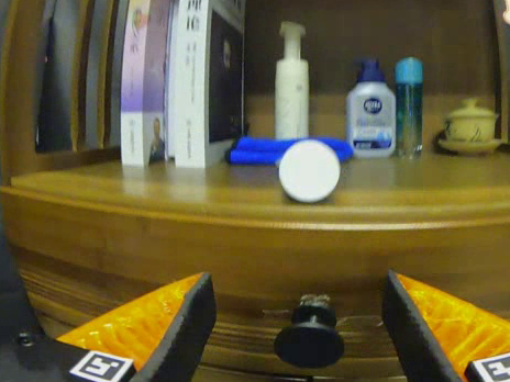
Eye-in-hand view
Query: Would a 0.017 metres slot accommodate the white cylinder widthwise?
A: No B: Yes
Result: A
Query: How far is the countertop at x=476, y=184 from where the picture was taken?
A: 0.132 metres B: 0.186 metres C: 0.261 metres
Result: C
